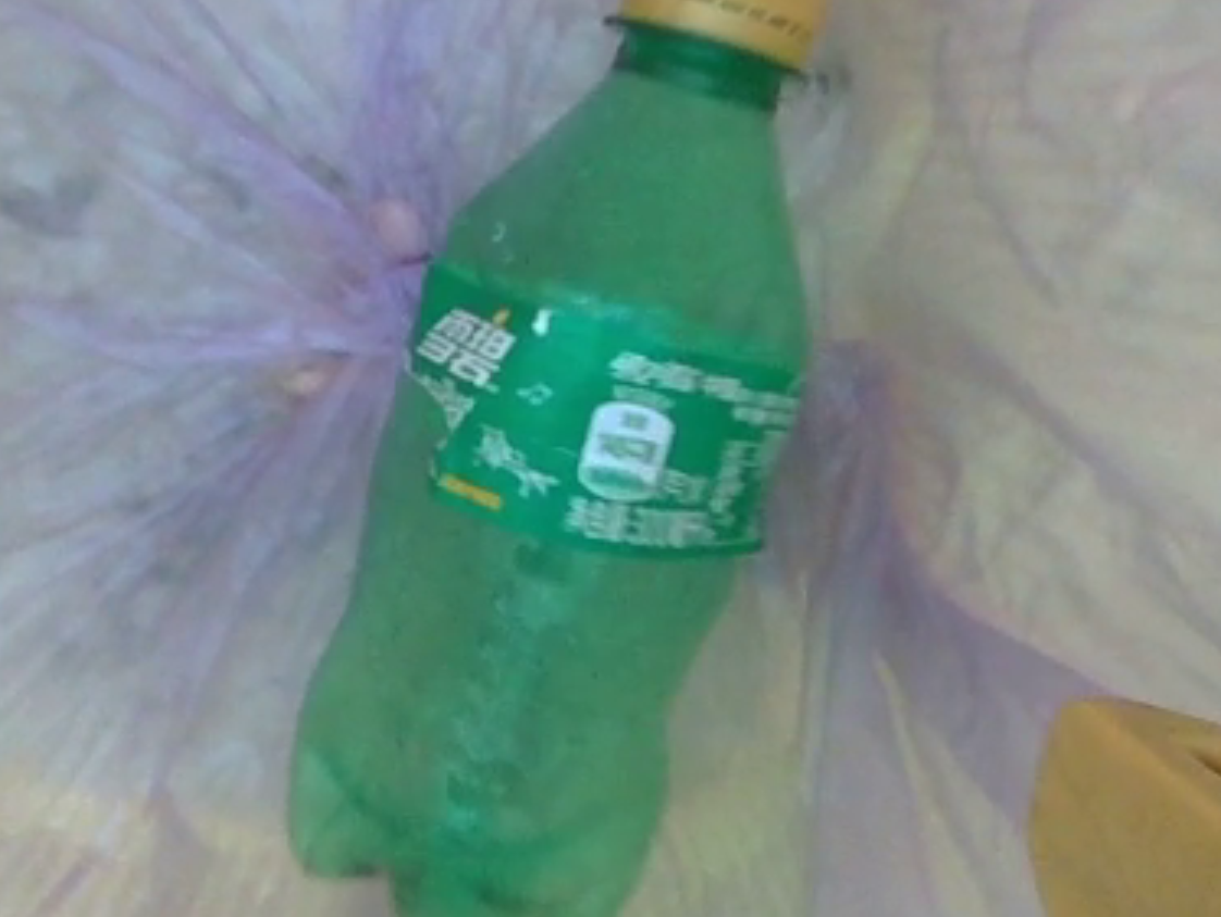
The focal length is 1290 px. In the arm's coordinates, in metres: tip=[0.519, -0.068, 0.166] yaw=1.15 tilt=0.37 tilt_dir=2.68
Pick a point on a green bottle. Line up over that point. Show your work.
Green bottle: pixel (569, 566)
Spot straight below the gripper: (496, 494)
Error right in the image: about 0.010 m
Error up in the image: about -0.010 m
Image right, in the arm's axes = (cos(yaw), sin(yaw)) = (cos(1.15), sin(1.15)) = (0.408, 0.913)
Image up, in the arm's axes = (-sin(yaw), cos(yaw)) = (-0.913, 0.408)
Move = error right * image right + error up * image up = 0.010 * (0.408, 0.913) + (-0.010) * (-0.913, 0.408) = (0.013, 0.005) m
Target = tip + move = (0.519, -0.068) + (0.013, 0.005) = (0.532, -0.063) m
Distance to move = sqrt(0.013^2 + 0.005^2) = 0.014 m
Lined up before moving (within 0.02 m)? 0.014 < 0.02, so yes
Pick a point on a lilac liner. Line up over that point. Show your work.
Lilac liner: pixel (50, 324)
Spot straight below the gripper: (496, 494)
Error right in the image: about -0.083 m
Error up in the image: about 0.013 m
Image right, in the arm's axes = (cos(yaw), sin(yaw)) = (cos(1.15), sin(1.15)) = (0.408, 0.913)
Image up, in the arm's axes = (-sin(yaw), cos(yaw)) = (-0.913, 0.408)
Move = error right * image right + error up * image up = -0.083 * (0.408, 0.913) + 0.013 * (-0.913, 0.408) = (-0.046, -0.070) m
Target = tip + move = (0.519, -0.068) + (-0.046, -0.070) = (0.473, -0.138) m
Distance to move = sqrt((-0.046)^2 + (-0.070)^2) = 0.084 m
Lined up before moving (within 0.02 m)? 0.084 >= 0.02, so no
